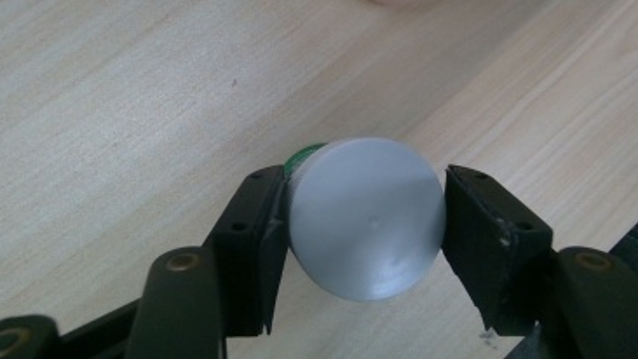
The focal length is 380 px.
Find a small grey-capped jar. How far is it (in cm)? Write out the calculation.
Pixel: (365, 218)
Endpoints: (366, 138), (366, 300)
Size in the image = 300 − 138 = 162 px
Actual size ≈ 3.6 cm
Depth = focal length × actual size / size in the image = 380 × 3.6 / 162 = 8.4 cm
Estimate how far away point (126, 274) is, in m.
0.129
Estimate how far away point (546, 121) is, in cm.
16.9
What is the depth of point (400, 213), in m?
0.085
